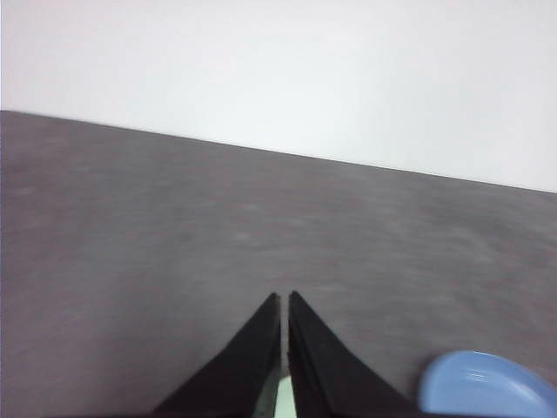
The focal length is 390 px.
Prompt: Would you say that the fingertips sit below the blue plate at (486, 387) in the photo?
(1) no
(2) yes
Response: 1

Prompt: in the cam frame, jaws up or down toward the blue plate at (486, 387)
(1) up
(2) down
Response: 2

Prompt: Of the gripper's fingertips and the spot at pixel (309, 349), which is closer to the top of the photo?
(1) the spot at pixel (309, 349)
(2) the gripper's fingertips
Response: 2

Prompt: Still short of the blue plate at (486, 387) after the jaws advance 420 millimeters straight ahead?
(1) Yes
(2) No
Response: 2

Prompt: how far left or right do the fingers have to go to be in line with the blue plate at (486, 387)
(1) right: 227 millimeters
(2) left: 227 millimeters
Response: 1

